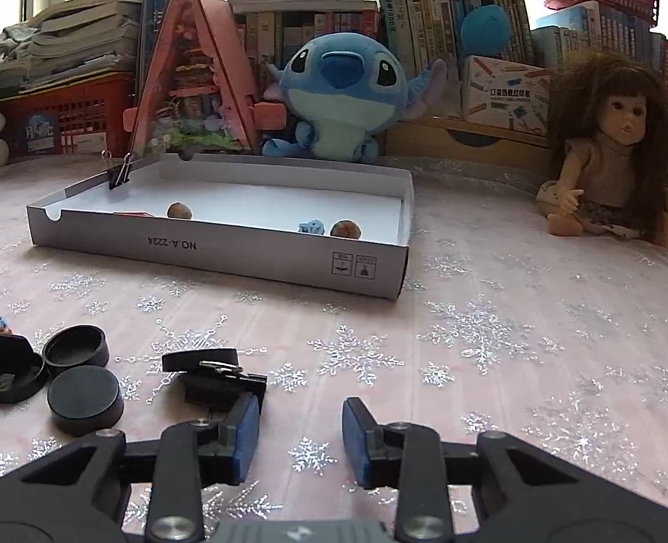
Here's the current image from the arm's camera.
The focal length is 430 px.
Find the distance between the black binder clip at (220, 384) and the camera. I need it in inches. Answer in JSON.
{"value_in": 6.2}
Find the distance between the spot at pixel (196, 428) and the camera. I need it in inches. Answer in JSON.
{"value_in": 3.6}
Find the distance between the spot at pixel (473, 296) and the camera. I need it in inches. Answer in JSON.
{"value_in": 10.8}
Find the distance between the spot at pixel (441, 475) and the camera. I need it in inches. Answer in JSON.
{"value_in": 2.8}
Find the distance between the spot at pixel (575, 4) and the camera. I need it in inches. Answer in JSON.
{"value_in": 19.1}
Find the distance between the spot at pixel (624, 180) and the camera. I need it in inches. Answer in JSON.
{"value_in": 16.6}
